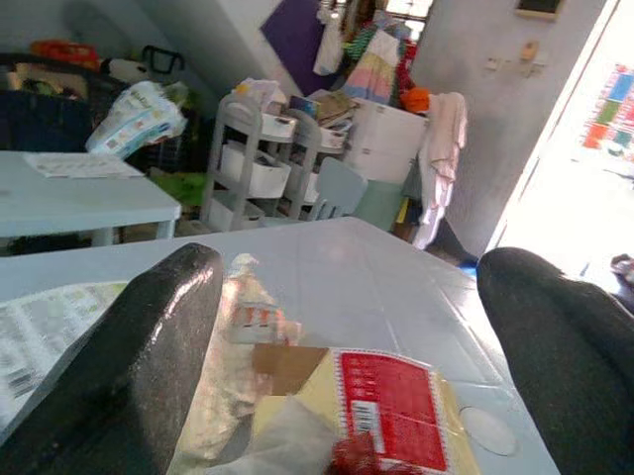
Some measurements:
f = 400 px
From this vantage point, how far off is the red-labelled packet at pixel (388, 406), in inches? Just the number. 10.0
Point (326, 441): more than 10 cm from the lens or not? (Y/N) Y
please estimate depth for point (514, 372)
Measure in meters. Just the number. 0.089
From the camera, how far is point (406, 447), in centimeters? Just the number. 22.8
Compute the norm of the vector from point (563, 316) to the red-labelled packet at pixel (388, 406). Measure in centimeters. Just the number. 20.6
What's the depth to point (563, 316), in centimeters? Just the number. 7.1
